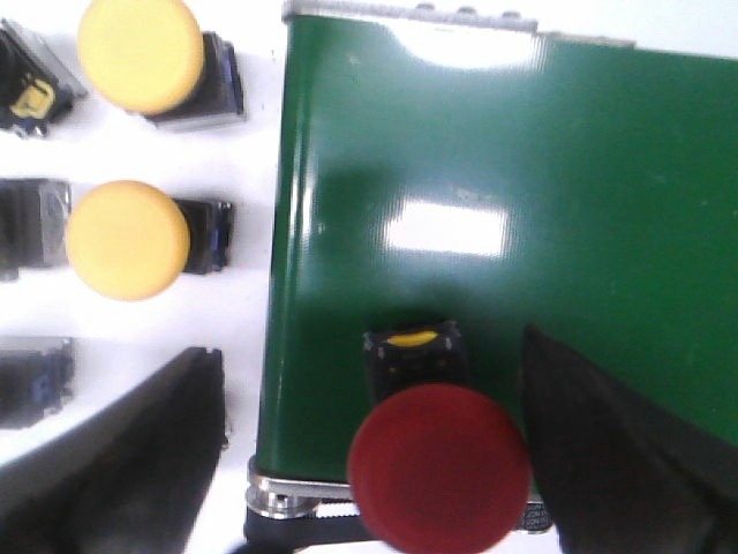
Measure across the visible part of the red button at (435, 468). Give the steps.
Real size ~ 3.9 cm
Edges: (348, 468), (531, 468)
Size in pixels = 531 - 348 = 183 px
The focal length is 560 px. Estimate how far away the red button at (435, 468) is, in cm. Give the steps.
Distance = focal length * real size / size in pixels = 560 * 3.9 / 183 = 11.9 cm
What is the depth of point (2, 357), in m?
0.227
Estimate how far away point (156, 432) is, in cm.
8.6
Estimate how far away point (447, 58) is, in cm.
18.1
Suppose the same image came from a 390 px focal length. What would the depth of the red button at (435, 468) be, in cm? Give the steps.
Distance = focal length * real size / size in pixels = 390 * 3.9 / 183 = 8.3 cm
